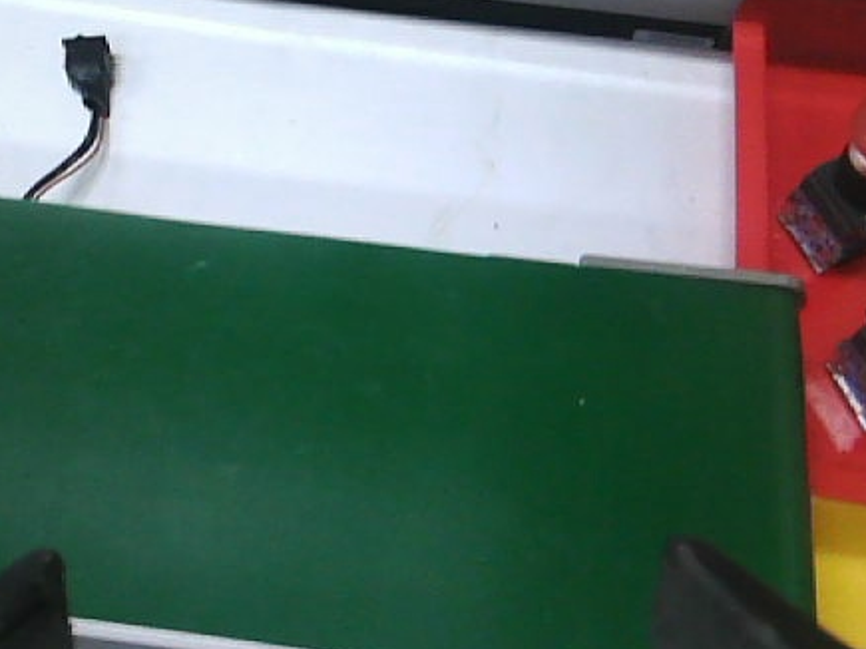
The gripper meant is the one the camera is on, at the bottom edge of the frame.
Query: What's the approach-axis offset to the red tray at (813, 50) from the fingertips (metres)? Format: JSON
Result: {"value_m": 0.384}
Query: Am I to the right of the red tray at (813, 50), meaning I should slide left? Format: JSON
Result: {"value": false}
